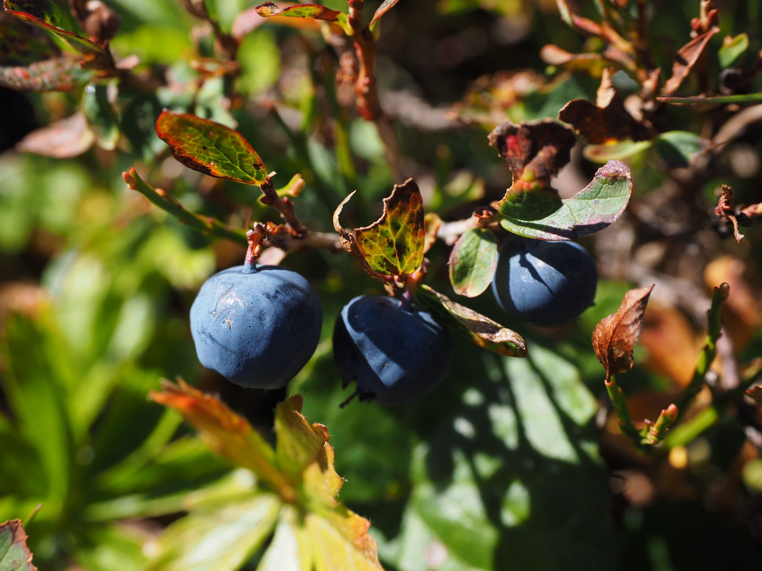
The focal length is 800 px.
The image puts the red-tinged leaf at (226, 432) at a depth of 2.6 in.
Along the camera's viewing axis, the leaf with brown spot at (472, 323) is 2.2 in out.
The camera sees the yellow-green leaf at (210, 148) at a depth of 2.2 in.
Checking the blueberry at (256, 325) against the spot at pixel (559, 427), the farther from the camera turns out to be the spot at pixel (559, 427).
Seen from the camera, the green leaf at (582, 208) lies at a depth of 2.1 in.
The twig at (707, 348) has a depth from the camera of 2.5 in.
